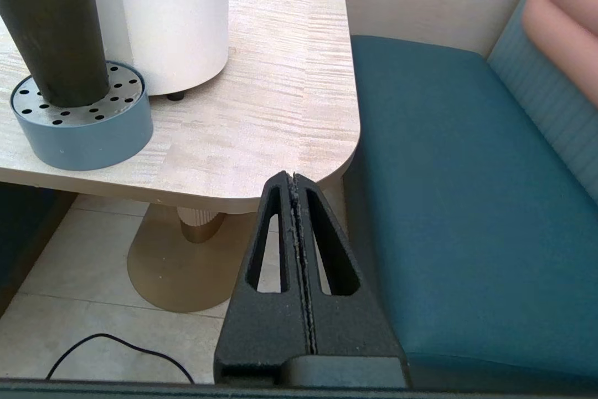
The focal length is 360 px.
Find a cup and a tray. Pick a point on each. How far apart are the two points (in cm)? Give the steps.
Cup: pixel (54, 50), depth ≈ 28.5 cm
Tray: pixel (81, 124), depth ≈ 30.5 cm
Gap in the image plane ≈ 5.7 cm
Depth gap = 30.5 - 28.5 = 2.0 cm
Distance = sqrt(gap in the image plane^2 + depth gap^2) = sqrt(5.7^2 + 2.0^2) = 6.0 cm
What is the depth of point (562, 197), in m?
0.72
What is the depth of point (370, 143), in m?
0.82
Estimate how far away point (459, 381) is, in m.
0.58
